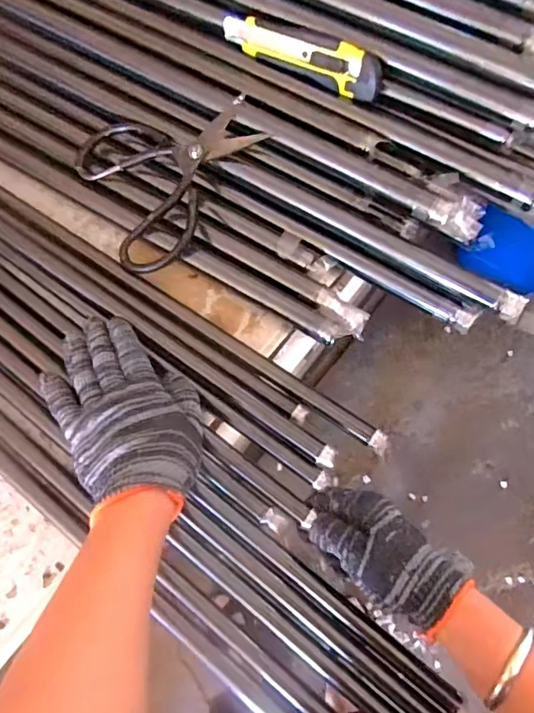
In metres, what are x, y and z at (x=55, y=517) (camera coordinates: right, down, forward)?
(-0.173, 0.131, 0.410)

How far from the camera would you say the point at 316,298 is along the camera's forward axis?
44.7 centimetres

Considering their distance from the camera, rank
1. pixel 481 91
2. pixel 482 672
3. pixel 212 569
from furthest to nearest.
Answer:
pixel 481 91 → pixel 212 569 → pixel 482 672

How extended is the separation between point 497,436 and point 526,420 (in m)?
0.086

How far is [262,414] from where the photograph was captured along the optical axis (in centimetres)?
42.3

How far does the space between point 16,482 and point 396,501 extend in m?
0.968

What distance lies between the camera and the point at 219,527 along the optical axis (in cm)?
40.3

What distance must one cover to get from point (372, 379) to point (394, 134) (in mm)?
829

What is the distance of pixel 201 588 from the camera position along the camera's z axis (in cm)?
38.8

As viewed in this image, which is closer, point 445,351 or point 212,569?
point 212,569

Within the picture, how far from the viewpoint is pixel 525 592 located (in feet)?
3.657

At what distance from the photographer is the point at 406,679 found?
36.5cm

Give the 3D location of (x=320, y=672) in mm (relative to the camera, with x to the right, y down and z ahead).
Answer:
(39, 233, 371)

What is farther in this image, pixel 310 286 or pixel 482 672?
pixel 310 286

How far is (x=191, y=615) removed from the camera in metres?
0.382

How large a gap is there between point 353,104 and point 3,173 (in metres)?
0.357

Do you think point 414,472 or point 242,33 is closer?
point 242,33

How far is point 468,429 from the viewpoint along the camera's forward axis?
3.995 ft

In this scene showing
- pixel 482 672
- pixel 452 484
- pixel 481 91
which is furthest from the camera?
pixel 452 484

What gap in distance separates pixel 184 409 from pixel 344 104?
0.309 m

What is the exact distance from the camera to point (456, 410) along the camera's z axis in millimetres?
1226

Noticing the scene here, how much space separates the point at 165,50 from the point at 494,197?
0.351 meters

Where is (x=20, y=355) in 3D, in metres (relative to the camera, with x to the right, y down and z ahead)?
(-0.220, -0.001, 0.447)
